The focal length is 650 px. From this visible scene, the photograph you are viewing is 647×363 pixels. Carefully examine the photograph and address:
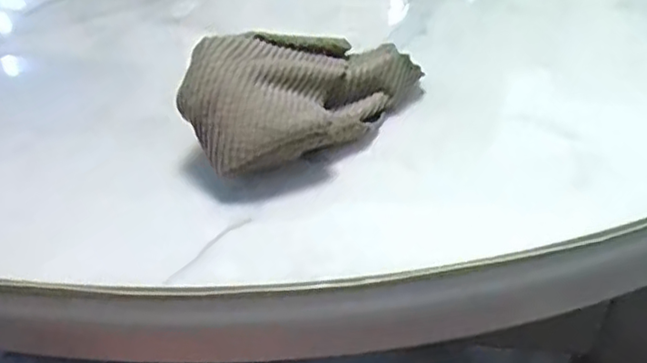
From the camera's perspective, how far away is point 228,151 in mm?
353

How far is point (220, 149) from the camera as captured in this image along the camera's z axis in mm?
353

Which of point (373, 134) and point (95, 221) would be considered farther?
point (95, 221)

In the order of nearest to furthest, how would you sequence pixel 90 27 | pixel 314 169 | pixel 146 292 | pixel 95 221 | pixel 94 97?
1. pixel 146 292
2. pixel 314 169
3. pixel 94 97
4. pixel 90 27
5. pixel 95 221

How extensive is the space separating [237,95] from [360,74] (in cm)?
8.8

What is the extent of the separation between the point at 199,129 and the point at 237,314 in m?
0.10

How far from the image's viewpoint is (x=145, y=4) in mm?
548

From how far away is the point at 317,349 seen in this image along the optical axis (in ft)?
1.14

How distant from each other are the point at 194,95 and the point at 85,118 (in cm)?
10.5

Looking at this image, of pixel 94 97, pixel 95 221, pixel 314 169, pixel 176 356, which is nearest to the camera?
pixel 176 356

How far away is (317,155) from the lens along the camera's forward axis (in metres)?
0.38

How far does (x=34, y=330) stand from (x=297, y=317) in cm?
13.4

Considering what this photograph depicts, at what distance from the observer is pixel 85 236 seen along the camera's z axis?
0.58 meters

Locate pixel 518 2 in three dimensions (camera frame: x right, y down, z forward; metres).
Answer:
(0.157, -0.145, 0.523)

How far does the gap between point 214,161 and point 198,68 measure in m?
0.05

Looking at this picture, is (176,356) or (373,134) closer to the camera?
(176,356)

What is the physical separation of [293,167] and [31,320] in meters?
0.16

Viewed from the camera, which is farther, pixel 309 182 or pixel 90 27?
pixel 90 27

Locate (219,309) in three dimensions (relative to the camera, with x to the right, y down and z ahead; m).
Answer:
(-0.052, 0.064, 0.321)

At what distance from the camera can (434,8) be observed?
51.7 centimetres

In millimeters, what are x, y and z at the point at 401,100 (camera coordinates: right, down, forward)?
(51, -53, 425)

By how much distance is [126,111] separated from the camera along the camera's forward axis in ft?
1.40

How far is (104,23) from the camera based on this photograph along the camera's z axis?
0.50 metres
